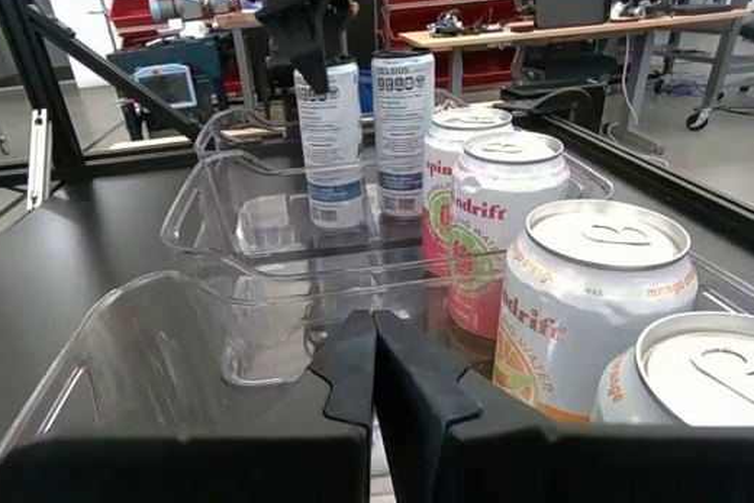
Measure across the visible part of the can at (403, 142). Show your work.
Physical span ≈ 15.8 cm
Endpoints: (403, 48), (403, 219)
Span in pixels = 219 − 48 = 171 px
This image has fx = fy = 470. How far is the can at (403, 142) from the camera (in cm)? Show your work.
Distance from the camera = focal length × physical span / span in pixels = 470 × 15.8 / 171 = 43.4 cm
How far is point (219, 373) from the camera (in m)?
0.317
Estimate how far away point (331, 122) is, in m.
0.418
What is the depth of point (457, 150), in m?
0.311
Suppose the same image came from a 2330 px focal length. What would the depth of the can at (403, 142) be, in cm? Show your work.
Distance from the camera = focal length × physical span / span in pixels = 2330 × 15.8 / 171 = 215.3 cm
